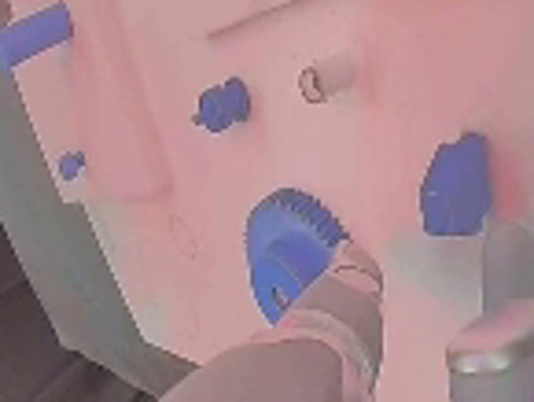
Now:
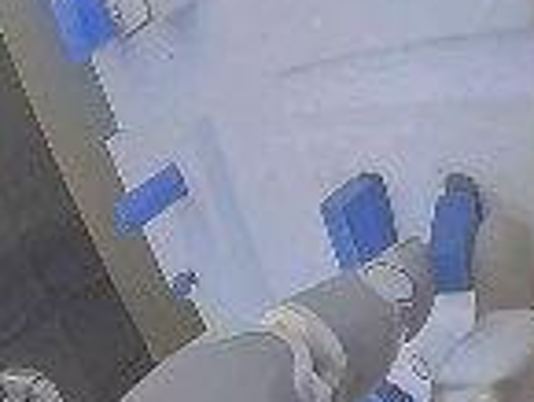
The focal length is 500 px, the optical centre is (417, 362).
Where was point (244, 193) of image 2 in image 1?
[132, 12]
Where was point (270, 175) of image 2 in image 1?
out of view
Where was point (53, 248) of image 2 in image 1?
out of view
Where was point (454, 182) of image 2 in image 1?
out of view
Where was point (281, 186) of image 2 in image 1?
out of view
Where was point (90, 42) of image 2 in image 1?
out of view
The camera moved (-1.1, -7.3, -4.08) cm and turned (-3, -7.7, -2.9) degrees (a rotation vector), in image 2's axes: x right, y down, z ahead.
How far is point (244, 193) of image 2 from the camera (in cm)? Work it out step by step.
Match in image 1: (132, 12)
Lens distortion: too large to triangulate
Depth ≈ 22.9 cm
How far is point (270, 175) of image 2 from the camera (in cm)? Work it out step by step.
Match in image 1: out of view, so can't triangulate
Depth ≈ 20.4 cm
